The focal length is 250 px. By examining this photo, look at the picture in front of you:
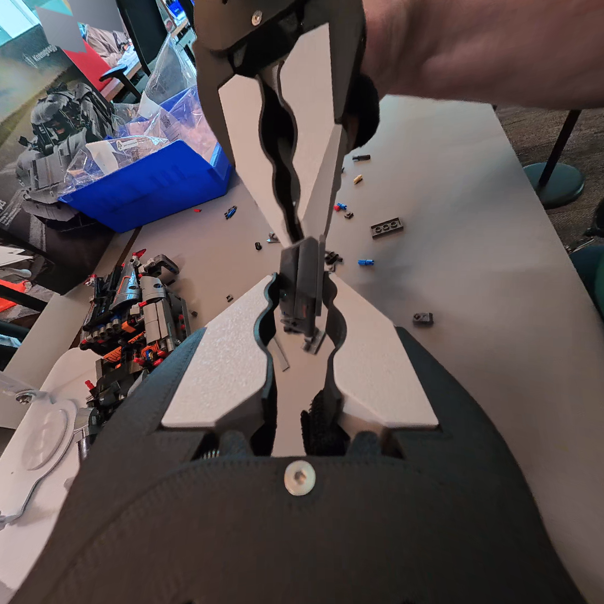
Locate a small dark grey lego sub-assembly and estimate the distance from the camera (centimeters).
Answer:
(302,281), 12.2 centimeters

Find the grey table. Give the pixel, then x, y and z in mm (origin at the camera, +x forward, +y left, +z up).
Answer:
[457,202], at (254, -156, 99)

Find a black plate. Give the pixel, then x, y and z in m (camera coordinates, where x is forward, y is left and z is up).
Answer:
(386, 227), at (0.271, -0.090, 0.080)

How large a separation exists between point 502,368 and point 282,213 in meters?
0.18

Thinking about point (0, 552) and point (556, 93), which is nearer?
point (556, 93)

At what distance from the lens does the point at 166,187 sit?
0.42 m

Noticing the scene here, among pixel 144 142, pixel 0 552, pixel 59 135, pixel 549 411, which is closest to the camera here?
pixel 549 411

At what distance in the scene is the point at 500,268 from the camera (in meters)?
0.21

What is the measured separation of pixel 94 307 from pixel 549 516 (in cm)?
41.5

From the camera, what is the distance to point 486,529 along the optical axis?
1.68 inches

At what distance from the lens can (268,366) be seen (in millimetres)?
78

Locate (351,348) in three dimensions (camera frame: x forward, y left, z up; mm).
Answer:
(84, -16, -15)

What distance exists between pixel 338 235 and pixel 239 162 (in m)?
0.17

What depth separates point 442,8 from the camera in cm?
16.4

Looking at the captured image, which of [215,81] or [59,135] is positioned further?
[59,135]

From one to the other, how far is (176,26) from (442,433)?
3703 millimetres

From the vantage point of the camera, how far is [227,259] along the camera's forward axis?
0.35 metres

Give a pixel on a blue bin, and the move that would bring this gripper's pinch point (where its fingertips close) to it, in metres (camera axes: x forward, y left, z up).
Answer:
[147,189], offset (0.271, 0.258, 0.171)

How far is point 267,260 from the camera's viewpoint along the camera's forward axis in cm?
31.7

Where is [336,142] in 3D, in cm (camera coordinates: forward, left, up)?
(11.5, -1.6, 7.2)

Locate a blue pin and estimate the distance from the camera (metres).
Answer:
(365, 262), 0.255 metres

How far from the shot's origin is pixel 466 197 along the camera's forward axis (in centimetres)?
25.2
